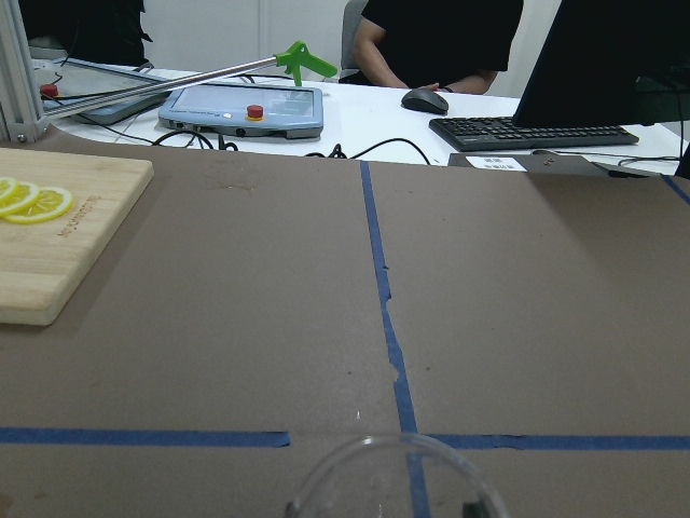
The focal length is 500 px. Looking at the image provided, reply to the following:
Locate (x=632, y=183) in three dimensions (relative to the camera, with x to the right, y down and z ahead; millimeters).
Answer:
(370, -95, 644)

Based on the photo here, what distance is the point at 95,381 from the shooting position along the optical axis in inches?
12.14

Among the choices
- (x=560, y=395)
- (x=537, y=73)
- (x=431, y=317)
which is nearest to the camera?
(x=560, y=395)

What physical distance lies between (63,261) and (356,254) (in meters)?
0.235

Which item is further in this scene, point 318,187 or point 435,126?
point 435,126

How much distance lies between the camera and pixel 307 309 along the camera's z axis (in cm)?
38.4

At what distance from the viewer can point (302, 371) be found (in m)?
0.331

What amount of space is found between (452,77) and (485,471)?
5.015 feet

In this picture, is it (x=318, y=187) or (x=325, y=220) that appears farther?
(x=318, y=187)

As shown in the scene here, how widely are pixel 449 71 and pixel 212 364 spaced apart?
1.502 meters

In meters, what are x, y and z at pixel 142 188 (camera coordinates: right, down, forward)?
(-0.203, -0.069, 0.498)

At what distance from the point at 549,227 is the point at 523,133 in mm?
557

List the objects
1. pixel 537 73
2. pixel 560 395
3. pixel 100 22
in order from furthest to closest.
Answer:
pixel 100 22 → pixel 537 73 → pixel 560 395

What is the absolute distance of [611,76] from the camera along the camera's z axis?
669 millimetres

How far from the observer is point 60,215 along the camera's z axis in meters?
0.424

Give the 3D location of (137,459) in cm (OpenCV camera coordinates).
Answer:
(-11.3, 10.9, 26.9)

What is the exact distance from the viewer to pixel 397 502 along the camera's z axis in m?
0.258

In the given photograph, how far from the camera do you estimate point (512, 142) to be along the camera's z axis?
0.975 m

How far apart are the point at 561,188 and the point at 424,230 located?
0.225 m

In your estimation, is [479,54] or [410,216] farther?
[479,54]

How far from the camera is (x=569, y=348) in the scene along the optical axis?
37.6 centimetres

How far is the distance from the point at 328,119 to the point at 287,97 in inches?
3.68

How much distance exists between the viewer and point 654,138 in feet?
3.696
